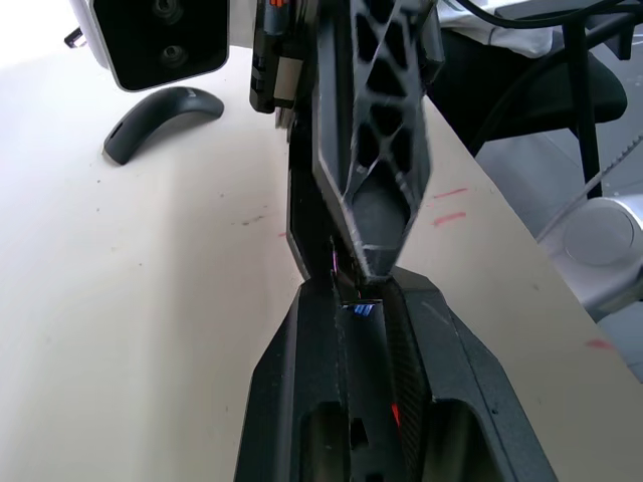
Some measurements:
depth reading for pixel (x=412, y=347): 6.6 cm
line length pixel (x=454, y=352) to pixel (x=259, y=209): 21.5 cm
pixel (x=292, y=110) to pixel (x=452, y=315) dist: 8.9 cm
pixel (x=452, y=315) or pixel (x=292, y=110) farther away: pixel (x=292, y=110)
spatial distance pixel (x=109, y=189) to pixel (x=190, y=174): 7.0 cm
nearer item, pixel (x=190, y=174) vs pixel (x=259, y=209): pixel (x=259, y=209)
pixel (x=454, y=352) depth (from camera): 6.6 cm
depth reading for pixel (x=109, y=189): 31.8 cm
